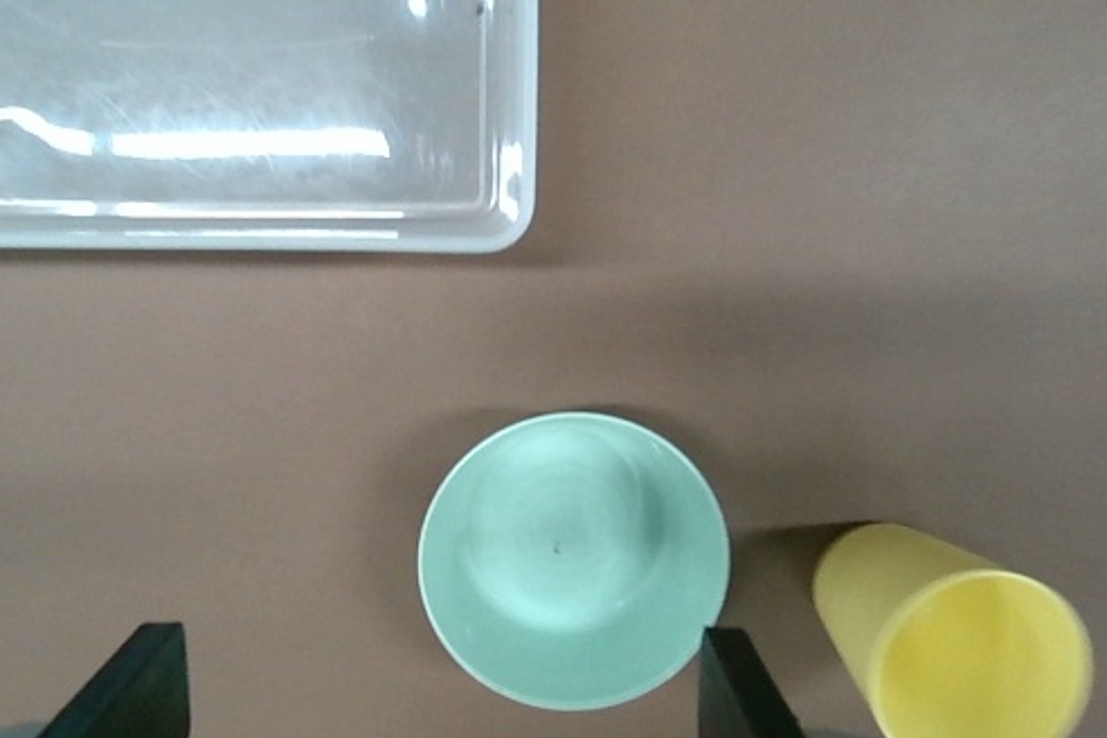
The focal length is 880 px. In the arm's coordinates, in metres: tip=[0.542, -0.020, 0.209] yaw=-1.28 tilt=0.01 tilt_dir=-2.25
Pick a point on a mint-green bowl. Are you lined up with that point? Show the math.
Mint-green bowl: at (572, 536)
Where the gripper would land: (471, 453)
Error right in the image ≈ 0.043 m
Error up in the image ≈ -0.040 m
Image right, in the arm's axes = (cos(yaw), sin(yaw)) = (cos(-1.28), sin(-1.28)) = (0.287, -0.958)
Image up, in the arm's axes = (-sin(yaw), cos(yaw)) = (0.958, 0.287)
Move = error right × image right + error up × image up = 0.043 × (0.287, -0.958) + (-0.040) × (0.958, 0.287) = (-0.026, -0.053) m
Target = tip + move = (0.542, -0.020) + (-0.026, -0.053) = (0.516, -0.073) m
Distance to move = √((-0.026)² + (-0.053)²) = 0.059 m
Lined up (within 0.02 m)? 0.059 ≥ 0.02, so no
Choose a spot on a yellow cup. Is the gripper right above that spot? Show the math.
Yellow cup: at (968, 655)
Where the gripper would land: (471, 453)
Error right in the image ≈ 0.195 m
Error up in the image ≈ -0.078 m
Image right, in the arm's axes = (cos(yaw), sin(yaw)) = (cos(-1.28), sin(-1.28)) = (0.287, -0.958)
Image up, in the arm's axes = (-sin(yaw), cos(yaw)) = (0.958, 0.287)
Move = error right × image right + error up × image up = 0.195 × (0.287, -0.958) + (-0.078) × (0.958, 0.287) = (-0.019, -0.209) m
Target = tip + move = (0.542, -0.020) + (-0.019, -0.209) = (0.523, -0.229) m
Distance to move = √((-0.019)² + (-0.209)²) = 0.210 m
Lined up (within 0.02 m)? 0.210 ≥ 0.02, so no
